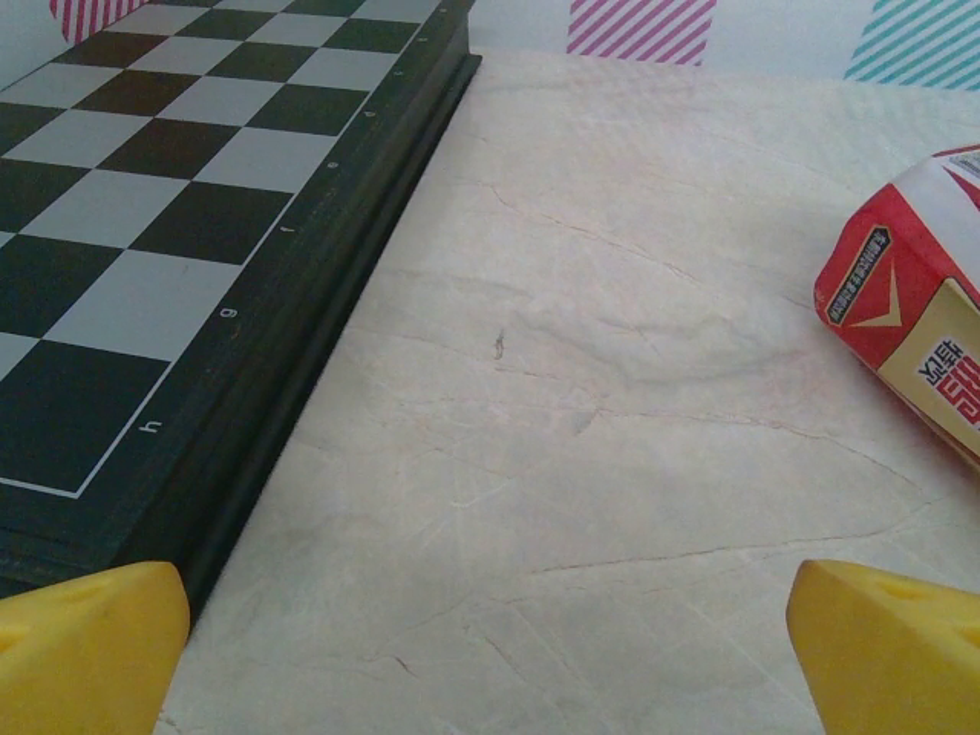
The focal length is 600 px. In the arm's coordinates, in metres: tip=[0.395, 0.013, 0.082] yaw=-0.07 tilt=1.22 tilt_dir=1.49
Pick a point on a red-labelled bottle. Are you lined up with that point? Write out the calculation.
Red-labelled bottle: pixel (919, 307)
Where the gripper would land if it went straight down: (480, 710)
Error right in the picture ~ 0.124 m
Error up in the picture ~ 0.090 m
Picture right, in the arm's axes = (cos(yaw), sin(yaw)) = (cos(-0.07), sin(-0.07)) = (0.998, -0.070)
Picture up, in the arm's axes = (-sin(yaw), cos(yaw)) = (0.070, 0.998)
Move = error right * picture right + error up * picture up = 0.124 * (0.998, -0.070) + 0.090 * (0.070, 0.998) = (0.130, 0.081) m
Goal = tip + move = (0.395, 0.013) + (0.130, 0.081) = (0.525, 0.094) m
Distance to move = sqrt(0.130**2 + 0.081**2) = 0.153 m
Lined up (within 0.02 m)? 0.153 >= 0.02, so no
